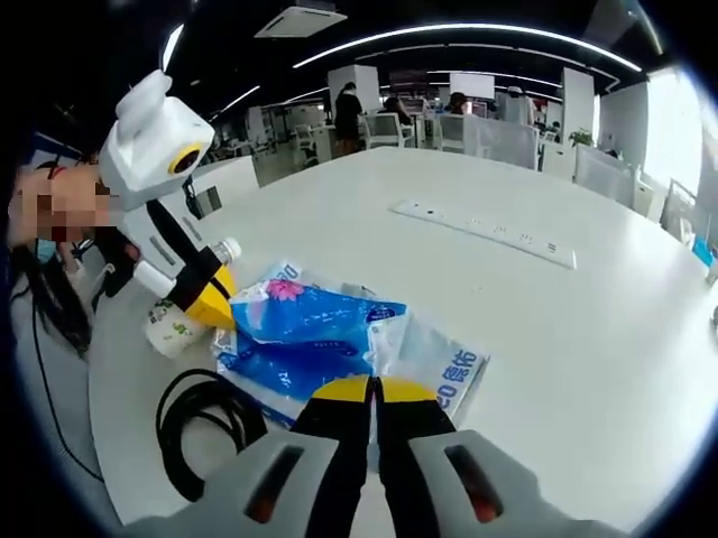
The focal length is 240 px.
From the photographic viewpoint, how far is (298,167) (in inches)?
157.56

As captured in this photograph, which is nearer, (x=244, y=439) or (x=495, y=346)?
(x=244, y=439)

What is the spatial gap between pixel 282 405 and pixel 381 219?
29.3 cm

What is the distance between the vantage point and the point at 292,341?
0.511 feet

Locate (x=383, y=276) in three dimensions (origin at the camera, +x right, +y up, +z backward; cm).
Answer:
(1.5, -0.4, -25.0)

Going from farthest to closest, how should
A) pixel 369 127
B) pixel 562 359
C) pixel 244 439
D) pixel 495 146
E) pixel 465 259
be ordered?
pixel 369 127 → pixel 495 146 → pixel 465 259 → pixel 562 359 → pixel 244 439

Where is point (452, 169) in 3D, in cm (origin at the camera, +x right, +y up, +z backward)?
(23.1, 28.4, -57.8)

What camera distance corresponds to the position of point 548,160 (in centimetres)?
183.2

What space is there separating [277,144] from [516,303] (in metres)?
6.102

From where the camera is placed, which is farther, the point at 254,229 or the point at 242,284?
the point at 254,229

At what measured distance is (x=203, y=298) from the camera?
0.136 meters

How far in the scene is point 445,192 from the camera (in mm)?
434

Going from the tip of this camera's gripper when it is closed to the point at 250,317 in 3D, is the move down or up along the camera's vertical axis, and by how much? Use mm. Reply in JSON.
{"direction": "up", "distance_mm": 20}

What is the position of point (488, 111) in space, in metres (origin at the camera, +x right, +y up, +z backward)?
(1.491, 2.010, -2.154)

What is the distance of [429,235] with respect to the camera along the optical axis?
30.6cm

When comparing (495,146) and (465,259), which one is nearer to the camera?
(465,259)

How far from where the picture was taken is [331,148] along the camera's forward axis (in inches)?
141.99

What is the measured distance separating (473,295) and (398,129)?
2.733m

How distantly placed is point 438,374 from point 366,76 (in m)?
6.170

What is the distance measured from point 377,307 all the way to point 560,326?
0.582ft

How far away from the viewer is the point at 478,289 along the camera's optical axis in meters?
0.219

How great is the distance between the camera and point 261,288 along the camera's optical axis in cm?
19.2

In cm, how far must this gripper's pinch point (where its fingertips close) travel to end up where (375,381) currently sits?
2.4

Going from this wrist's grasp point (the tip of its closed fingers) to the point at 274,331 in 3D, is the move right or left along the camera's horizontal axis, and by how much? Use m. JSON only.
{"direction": "left", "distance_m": 0.081}

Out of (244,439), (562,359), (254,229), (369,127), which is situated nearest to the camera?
(244,439)

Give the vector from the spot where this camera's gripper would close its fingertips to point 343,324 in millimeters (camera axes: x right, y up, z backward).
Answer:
(-29, 19, -37)

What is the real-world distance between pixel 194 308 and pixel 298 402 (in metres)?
0.099
